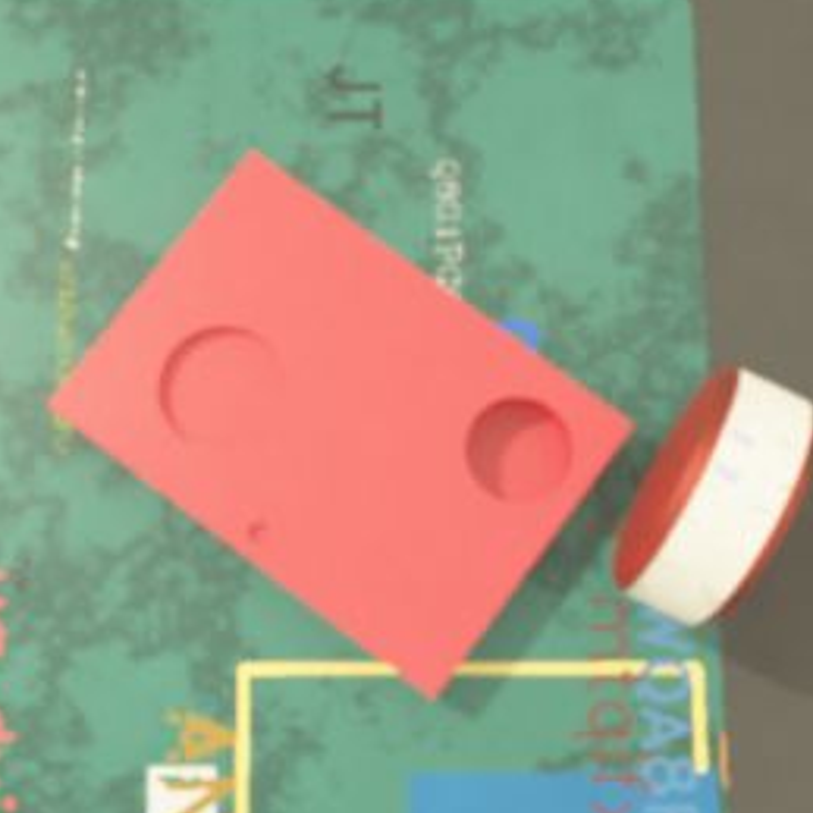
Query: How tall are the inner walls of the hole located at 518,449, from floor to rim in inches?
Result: 0.6 inches
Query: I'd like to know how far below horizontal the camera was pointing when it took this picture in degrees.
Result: 78 degrees
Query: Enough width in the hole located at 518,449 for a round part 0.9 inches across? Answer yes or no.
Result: yes
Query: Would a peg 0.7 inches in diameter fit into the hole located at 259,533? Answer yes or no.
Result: no
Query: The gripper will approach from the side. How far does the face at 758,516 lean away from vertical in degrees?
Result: 78 degrees
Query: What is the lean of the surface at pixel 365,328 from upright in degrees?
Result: 90 degrees
